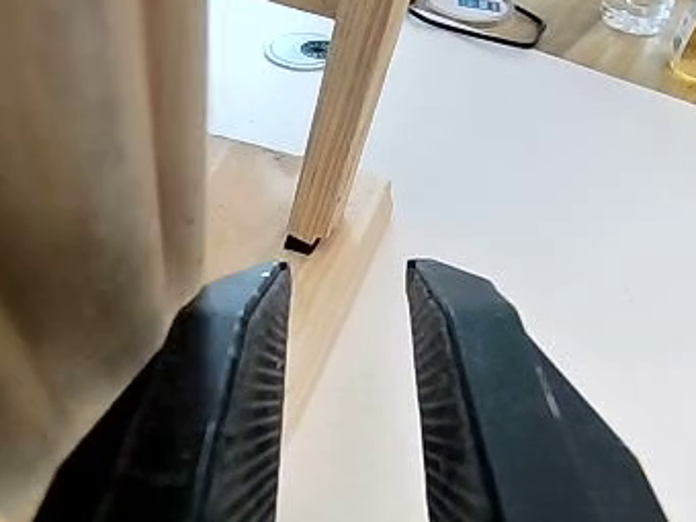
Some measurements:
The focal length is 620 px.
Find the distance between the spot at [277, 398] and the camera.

9 cm

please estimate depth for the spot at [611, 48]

56 cm

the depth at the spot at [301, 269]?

28 cm

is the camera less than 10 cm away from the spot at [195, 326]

yep

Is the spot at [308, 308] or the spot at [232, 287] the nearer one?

the spot at [232, 287]

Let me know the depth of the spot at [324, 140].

25 cm

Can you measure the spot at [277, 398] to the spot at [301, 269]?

19 cm

